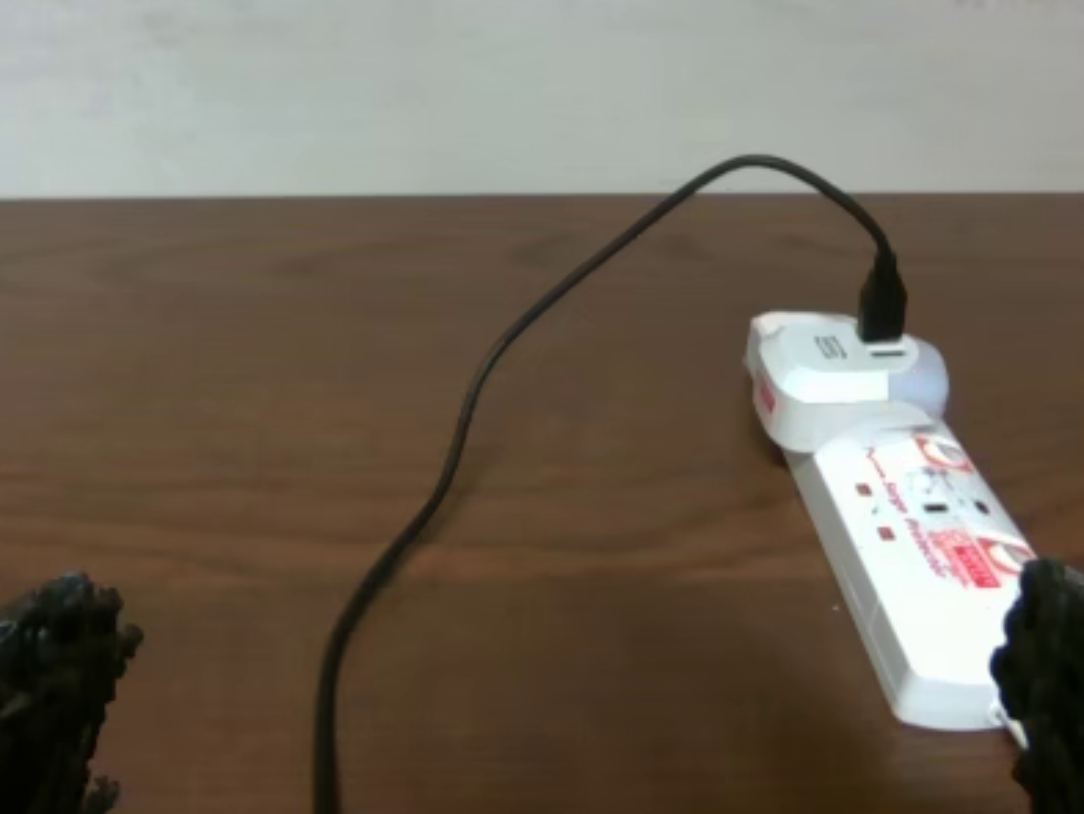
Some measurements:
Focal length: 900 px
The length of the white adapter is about 15.8 centimetres.
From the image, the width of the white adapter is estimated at 6.5 centimetres.
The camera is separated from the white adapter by 30.3 centimetres.
